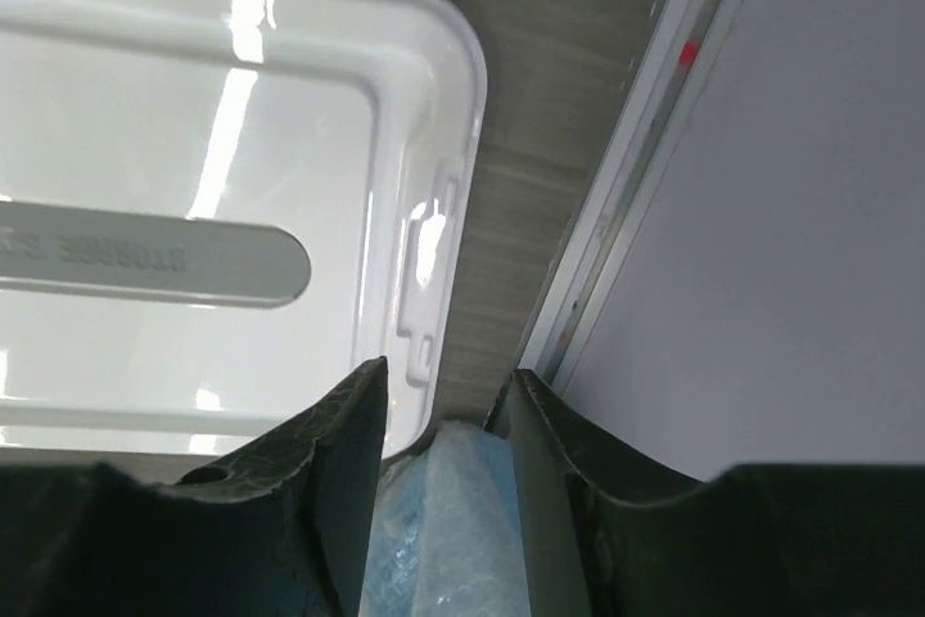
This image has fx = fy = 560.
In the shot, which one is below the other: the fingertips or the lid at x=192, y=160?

the fingertips

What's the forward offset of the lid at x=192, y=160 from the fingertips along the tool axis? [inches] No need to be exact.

4in

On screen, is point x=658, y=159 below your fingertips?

no

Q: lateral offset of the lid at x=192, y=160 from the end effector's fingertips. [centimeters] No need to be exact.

left: 10cm

